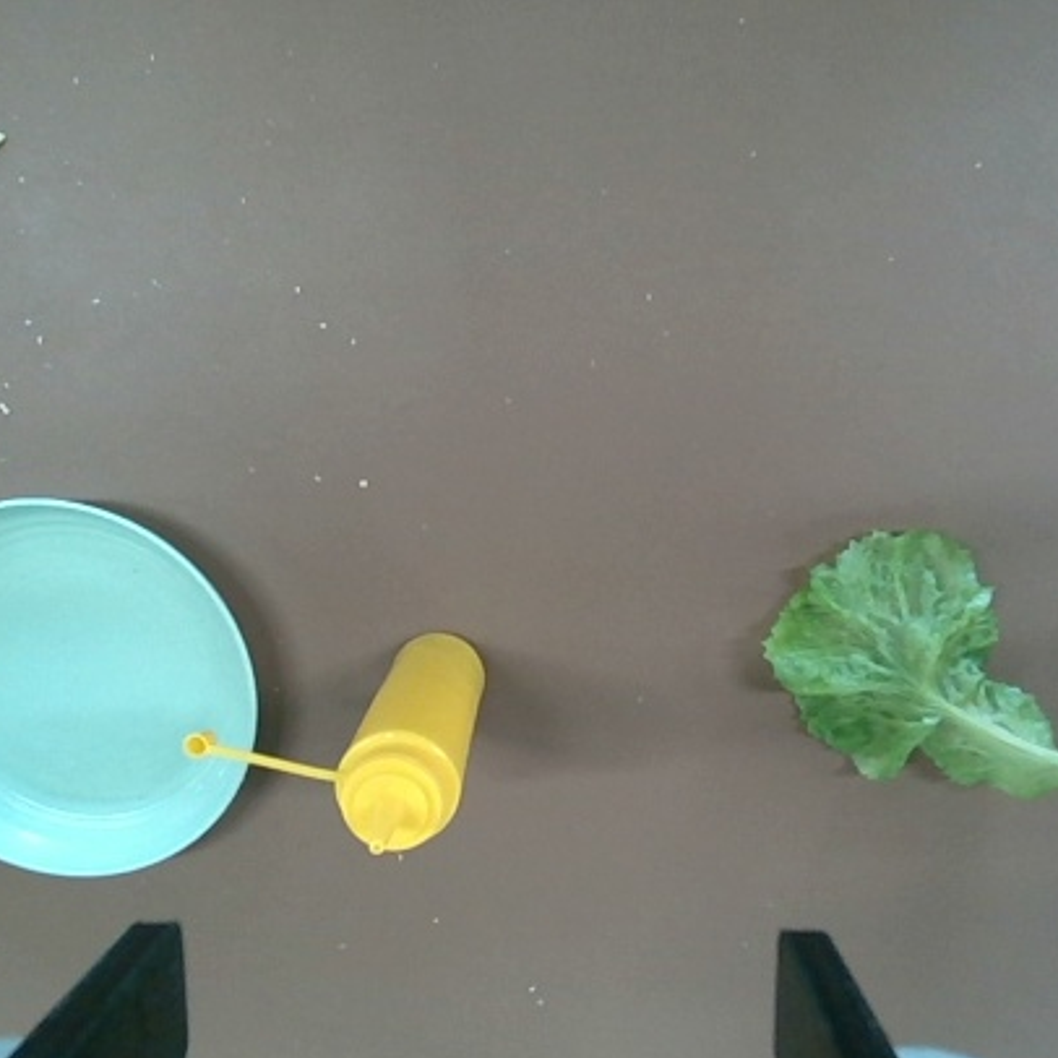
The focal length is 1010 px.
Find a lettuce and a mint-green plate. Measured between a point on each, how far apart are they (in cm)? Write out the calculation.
Lettuce: pixel (876, 647), depth ≈ 49.3 cm
Mint-green plate: pixel (48, 647), depth ≈ 51.5 cm
Offset in the image plane ≈ 41.8 cm
Depth offset = 51.5 − 49.3 = 2.2 cm
Straight-line distance = √(offset in the image plane² + depth offset²) = √(41.8² + 2.2²) = 41.9 cm
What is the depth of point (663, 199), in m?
0.463
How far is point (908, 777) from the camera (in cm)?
52.7
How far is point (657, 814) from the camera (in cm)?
53.5
